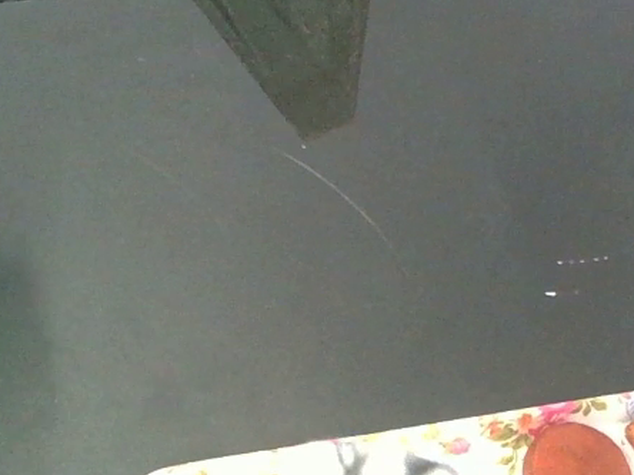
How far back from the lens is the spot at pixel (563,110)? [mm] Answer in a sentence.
Its depth is about 389 mm.
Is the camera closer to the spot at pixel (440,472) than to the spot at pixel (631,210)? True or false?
True.
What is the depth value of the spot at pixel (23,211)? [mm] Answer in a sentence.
That's 343 mm.
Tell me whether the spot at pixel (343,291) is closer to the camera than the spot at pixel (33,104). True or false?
True.
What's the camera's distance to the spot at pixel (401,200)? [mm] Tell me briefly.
About 351 mm from the camera.
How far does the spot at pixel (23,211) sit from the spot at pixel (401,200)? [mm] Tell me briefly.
About 209 mm apart.
